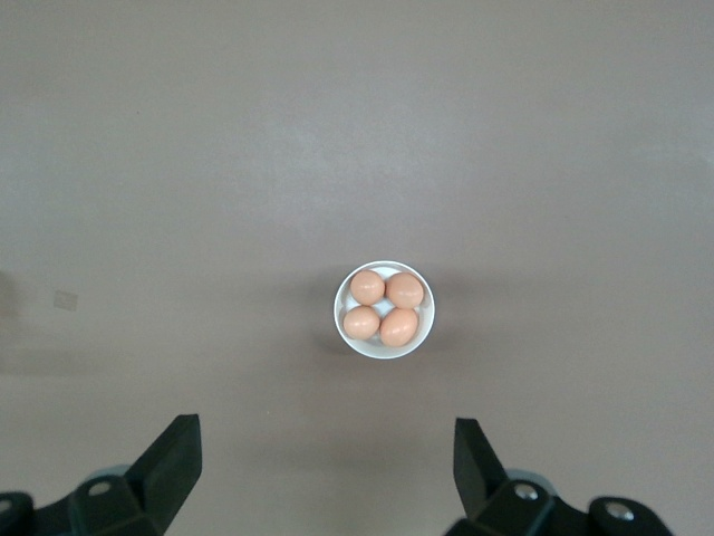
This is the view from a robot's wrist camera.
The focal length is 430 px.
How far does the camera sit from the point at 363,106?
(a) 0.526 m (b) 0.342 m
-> a
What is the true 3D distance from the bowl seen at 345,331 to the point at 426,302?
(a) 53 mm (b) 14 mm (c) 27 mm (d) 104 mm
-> d
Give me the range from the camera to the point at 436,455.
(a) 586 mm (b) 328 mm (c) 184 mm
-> a
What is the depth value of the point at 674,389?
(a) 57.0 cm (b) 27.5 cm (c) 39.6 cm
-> a
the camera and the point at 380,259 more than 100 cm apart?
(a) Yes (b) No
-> b
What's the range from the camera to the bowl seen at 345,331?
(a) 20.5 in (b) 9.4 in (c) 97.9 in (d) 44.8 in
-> a
